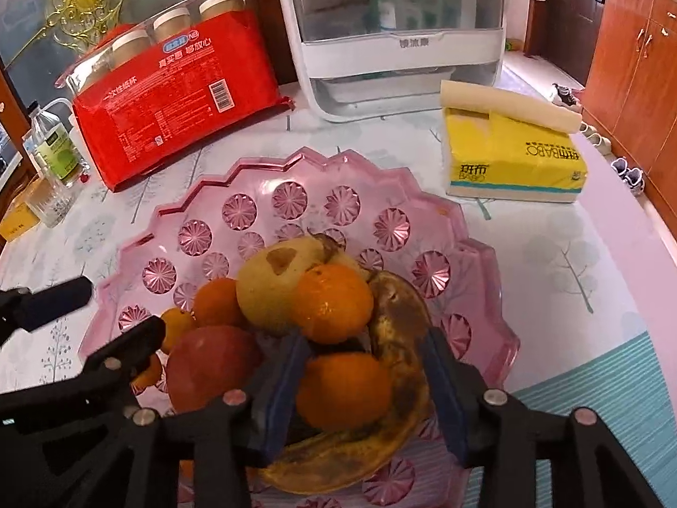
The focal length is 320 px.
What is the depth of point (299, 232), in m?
0.242
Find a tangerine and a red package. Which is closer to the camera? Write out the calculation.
Tangerine: at (332, 307), depth ≈ 14.5 cm
Red package: at (205, 78), depth ≈ 32.0 cm
Depths: 14.5 < 32.0
Answer: tangerine
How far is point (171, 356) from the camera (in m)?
0.161
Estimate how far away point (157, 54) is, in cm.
27.6
